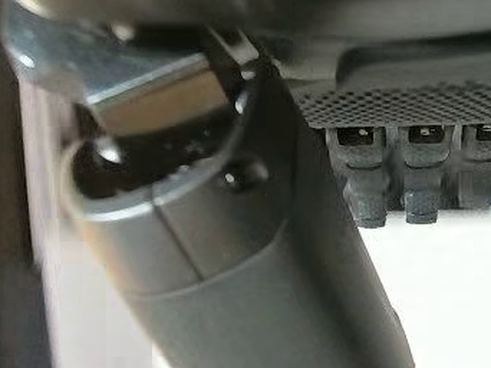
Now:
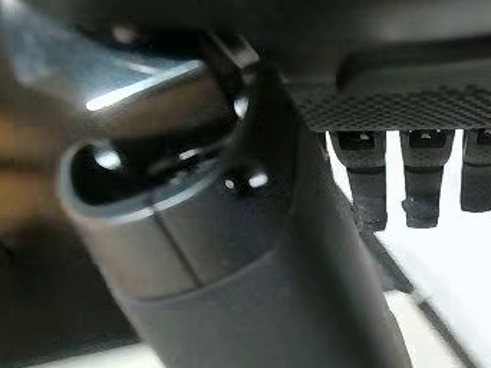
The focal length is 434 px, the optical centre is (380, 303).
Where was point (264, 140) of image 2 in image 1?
on the gripper
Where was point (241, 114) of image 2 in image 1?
on the gripper
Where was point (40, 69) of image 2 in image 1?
on the gripper
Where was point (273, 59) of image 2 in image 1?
on the gripper
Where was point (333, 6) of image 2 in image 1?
on the gripper
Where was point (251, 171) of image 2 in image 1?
on the gripper
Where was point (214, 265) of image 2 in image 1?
on the gripper
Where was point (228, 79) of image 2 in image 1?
on the gripper
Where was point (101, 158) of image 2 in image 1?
on the gripper
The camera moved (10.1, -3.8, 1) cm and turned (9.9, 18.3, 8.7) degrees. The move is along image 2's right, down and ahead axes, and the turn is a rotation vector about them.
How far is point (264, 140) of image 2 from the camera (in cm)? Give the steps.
In image 1: it moves with the camera, so can't triangulate
Estimated depth ≈ 5.2 cm
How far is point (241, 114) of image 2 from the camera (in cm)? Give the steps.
In image 1: it moves with the camera, so can't triangulate
Estimated depth ≈ 5.1 cm
